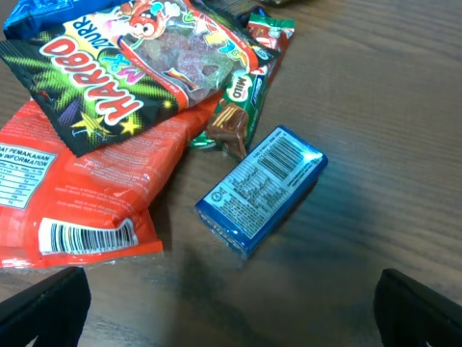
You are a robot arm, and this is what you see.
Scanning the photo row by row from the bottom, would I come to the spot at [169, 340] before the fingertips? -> Yes.
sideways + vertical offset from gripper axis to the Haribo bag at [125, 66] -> Left: 0.067 m and up: 0.046 m.
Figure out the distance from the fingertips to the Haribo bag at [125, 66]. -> 0.163 m.
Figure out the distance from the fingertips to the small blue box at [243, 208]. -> 0.076 m.
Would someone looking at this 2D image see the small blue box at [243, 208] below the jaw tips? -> No.
